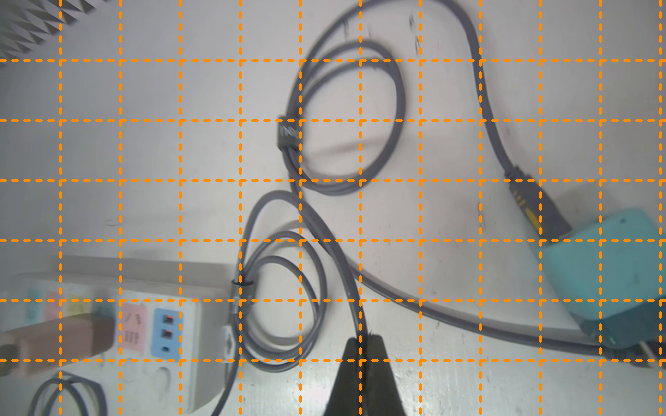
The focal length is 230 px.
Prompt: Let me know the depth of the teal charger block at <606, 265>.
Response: About 10.3cm.

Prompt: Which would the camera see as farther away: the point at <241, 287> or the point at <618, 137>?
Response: It's the point at <241, 287>.

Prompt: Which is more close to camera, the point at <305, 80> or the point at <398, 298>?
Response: The nearer one is the point at <398, 298>.

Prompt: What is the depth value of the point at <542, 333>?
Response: 12.6cm from the camera.

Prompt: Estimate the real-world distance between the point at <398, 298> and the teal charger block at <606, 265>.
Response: ~9.8cm

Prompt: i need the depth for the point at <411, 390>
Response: I'd say 14.4cm.

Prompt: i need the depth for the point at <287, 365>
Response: It's about 16.8cm away.

